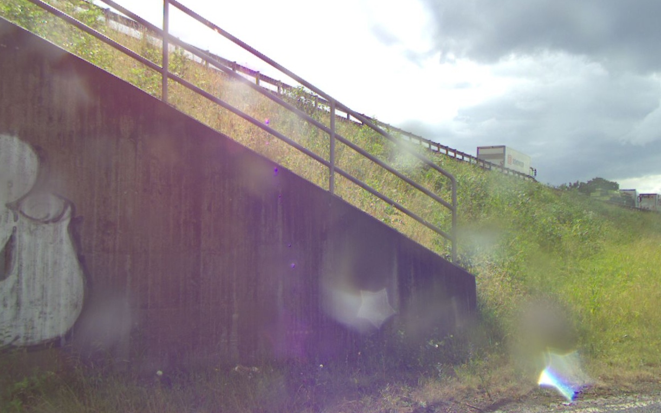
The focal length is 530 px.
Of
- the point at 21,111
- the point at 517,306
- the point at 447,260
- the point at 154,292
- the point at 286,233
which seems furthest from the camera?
the point at 517,306

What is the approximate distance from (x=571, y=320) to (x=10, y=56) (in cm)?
827

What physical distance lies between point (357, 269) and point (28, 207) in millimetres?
3730

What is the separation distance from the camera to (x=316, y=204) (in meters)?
6.46

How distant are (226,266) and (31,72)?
2.67 metres

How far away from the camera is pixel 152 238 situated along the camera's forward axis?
17.7 ft

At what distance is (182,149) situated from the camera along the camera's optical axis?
5659 millimetres

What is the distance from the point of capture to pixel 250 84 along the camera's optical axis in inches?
246

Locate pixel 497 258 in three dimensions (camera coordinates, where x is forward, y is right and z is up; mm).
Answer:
(9774, 2934, -897)

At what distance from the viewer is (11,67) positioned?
187 inches

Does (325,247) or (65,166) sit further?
(325,247)

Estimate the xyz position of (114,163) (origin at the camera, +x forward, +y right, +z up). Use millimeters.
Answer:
(5257, -2198, 420)

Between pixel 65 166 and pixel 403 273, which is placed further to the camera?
pixel 403 273

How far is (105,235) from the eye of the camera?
5.15 m

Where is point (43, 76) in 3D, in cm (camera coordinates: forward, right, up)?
(492, -275, 120)

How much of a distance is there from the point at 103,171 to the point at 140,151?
44 centimetres

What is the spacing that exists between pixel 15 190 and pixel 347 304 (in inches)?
149

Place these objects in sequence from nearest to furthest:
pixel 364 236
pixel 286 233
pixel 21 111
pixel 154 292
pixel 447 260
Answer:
pixel 21 111 < pixel 154 292 < pixel 286 233 < pixel 364 236 < pixel 447 260

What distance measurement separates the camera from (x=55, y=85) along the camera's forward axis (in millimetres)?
4974

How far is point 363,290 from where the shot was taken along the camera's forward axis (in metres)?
6.59

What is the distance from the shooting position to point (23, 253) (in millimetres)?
4709

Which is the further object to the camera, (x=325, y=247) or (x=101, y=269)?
(x=325, y=247)

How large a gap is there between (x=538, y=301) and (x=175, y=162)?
651 cm
